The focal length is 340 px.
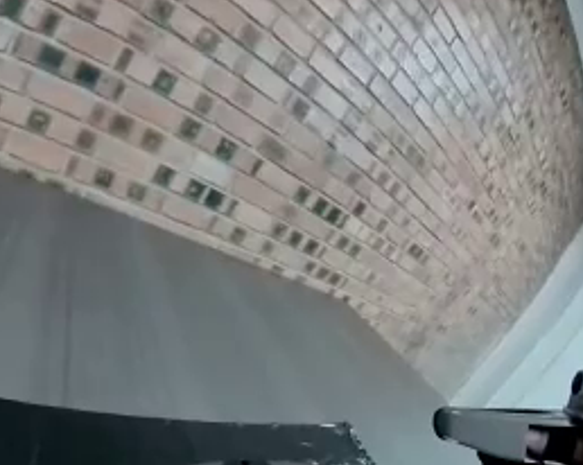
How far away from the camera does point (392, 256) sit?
4.099ft

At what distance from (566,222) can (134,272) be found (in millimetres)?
2707

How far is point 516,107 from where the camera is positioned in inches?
49.33

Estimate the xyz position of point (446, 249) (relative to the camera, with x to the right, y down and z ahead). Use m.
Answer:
(0.666, 0.061, 1.421)

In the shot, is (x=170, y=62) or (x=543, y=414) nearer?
(x=543, y=414)

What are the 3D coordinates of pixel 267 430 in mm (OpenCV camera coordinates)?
(-24, 231, 355)

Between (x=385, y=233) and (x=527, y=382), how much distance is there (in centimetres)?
210.6

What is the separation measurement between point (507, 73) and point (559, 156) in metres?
0.836

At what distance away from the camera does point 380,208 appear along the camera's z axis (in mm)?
1111

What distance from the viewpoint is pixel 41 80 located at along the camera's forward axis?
0.528m

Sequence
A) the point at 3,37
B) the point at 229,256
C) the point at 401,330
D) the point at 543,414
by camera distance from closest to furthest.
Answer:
the point at 543,414 → the point at 3,37 → the point at 229,256 → the point at 401,330

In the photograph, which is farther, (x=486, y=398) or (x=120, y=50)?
(x=486, y=398)

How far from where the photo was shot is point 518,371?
2.273 metres

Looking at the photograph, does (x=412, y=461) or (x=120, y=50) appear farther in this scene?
(x=120, y=50)

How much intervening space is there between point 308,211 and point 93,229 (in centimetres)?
58.1

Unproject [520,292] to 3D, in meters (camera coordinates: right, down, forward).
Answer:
(1.647, 0.382, 2.206)

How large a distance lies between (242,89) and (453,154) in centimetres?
80.7

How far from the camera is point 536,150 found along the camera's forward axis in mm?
1477

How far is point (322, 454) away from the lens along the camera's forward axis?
0.368 m

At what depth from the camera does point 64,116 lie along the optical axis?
0.575m

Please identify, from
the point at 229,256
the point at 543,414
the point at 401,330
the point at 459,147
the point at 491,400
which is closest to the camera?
the point at 543,414

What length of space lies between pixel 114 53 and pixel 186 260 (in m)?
0.440

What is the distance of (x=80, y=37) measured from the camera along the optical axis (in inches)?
21.05
